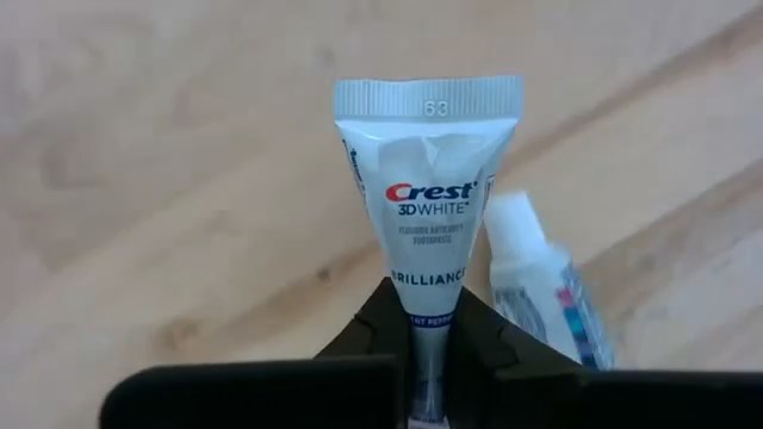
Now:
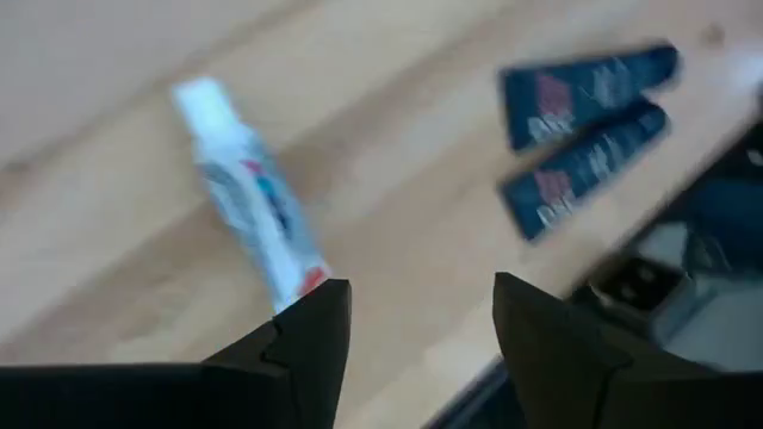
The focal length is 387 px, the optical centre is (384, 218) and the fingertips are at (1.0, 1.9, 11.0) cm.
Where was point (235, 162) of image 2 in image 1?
[544, 290]
